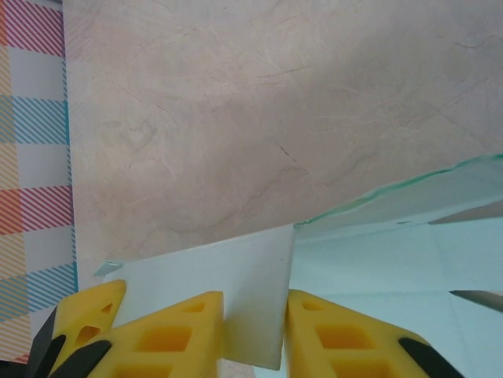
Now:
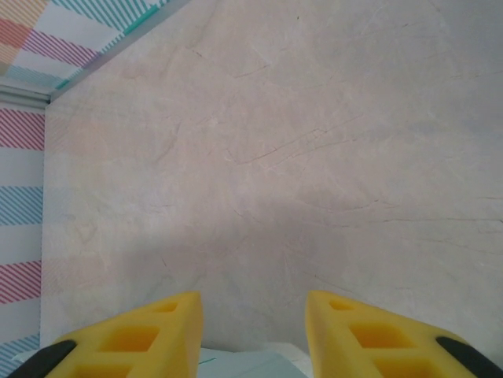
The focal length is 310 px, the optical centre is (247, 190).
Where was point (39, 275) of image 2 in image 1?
[68, 200]
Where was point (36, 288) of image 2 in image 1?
[66, 215]
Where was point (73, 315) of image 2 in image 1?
[123, 238]
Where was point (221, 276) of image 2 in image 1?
[412, 151]
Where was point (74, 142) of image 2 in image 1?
[113, 27]
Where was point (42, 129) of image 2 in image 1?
[59, 29]
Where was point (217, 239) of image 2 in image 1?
[406, 97]
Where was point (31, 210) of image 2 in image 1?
[53, 128]
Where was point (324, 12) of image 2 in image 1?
out of view
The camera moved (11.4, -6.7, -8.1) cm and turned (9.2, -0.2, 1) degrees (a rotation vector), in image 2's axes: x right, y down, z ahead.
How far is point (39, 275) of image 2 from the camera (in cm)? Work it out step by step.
Match in image 1: (68, 200)
Lens distortion: small
Corrected for the turn = (68, 200) rotated by (-9.2, 0.2, -1) degrees = (67, 254)
Shift in x = 67 - 39 = 28 px
Pixels from centre = 67 - 247 = -180 px
Depth = (focal length * move right - pixels from centre * move ahead) / shift = (310 * 11.4 - (-180) * (-8.1)) / 28 = (3534 - 1458) / 28 = 2076 / 28 = 74.1 cm
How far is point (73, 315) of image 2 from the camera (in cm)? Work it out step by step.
Match in image 1: (123, 238)
Lens distortion: small
Corrected for the turn = (123, 238) rotated by (-9.2, 0.2, -1) degrees = (121, 293)
Shift in x = 121 - 73 = 48 px
Pixels from centre = 121 - 247 = -126 px
Depth = (focal length * move right - pixels from centre * move ahead) / shift = (310 * 11.4 - (-126) * (-8.1)) / 48 = (3534 - 1020.6) / 48 = 2513.4 / 48 = 52.4 cm
